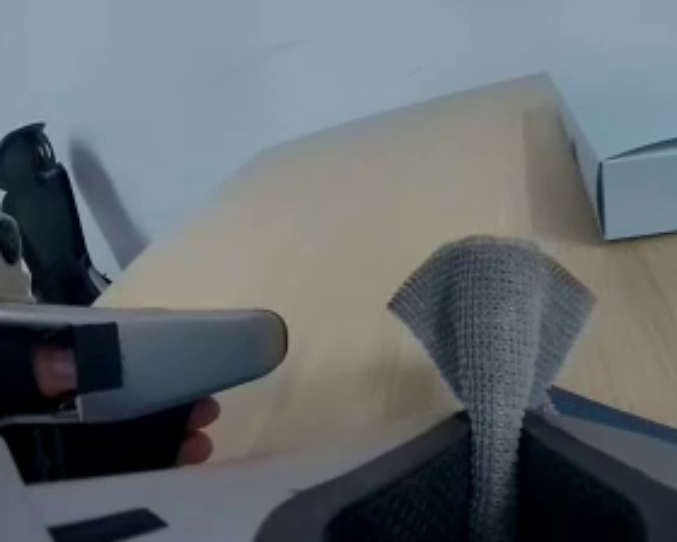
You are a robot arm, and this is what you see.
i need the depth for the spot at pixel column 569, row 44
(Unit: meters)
Roughly 0.579 meters.
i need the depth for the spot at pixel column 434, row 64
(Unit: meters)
That's 0.734 meters.
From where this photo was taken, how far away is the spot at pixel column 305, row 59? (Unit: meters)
Somewhere near 0.851 meters.
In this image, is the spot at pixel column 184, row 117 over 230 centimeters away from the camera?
no
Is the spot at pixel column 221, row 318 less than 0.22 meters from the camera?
yes
